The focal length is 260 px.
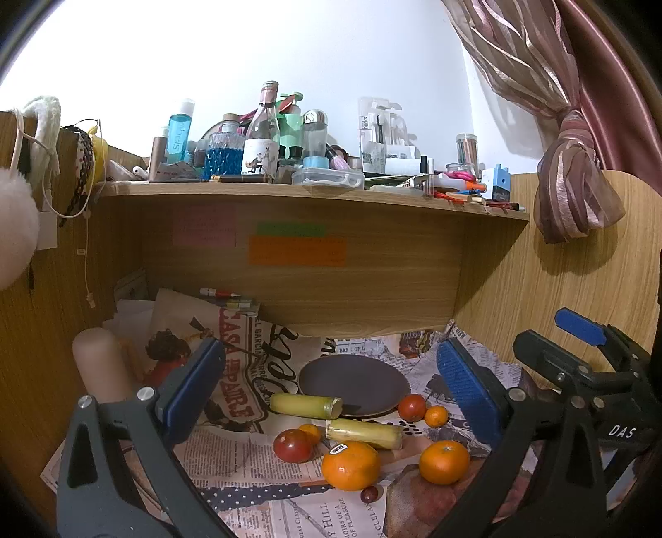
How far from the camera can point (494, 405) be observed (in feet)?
0.198

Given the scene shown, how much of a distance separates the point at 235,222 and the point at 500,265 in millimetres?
570

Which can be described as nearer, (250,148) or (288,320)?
(250,148)

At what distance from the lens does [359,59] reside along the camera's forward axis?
47.3cm

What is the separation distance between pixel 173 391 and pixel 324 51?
0.689 metres

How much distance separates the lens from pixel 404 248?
22.52 inches

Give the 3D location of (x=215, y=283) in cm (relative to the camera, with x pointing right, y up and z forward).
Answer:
(-24.7, -3.5, 50.6)

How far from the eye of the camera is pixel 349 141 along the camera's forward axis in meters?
0.516

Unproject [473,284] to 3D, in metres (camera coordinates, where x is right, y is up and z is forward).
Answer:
(0.351, -0.043, 0.553)

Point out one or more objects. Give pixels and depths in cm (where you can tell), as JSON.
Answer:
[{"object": "dark round plate", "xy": [354, 385], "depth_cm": 43.1}, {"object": "dark grape", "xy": [369, 493]}, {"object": "printed bag", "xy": [232, 344], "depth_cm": 41.1}, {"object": "wooden shelf", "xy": [315, 193], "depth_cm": 30.1}, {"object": "tied curtain", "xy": [575, 182]}, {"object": "cream cylinder", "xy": [99, 364]}]

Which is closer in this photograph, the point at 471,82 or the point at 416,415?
the point at 416,415

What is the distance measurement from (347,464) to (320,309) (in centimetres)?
37.5

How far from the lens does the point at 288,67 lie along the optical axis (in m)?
0.451

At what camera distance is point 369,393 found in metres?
0.409

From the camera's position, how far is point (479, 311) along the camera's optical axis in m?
0.524

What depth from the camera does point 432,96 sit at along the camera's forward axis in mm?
524

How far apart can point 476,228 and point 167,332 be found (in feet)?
2.258
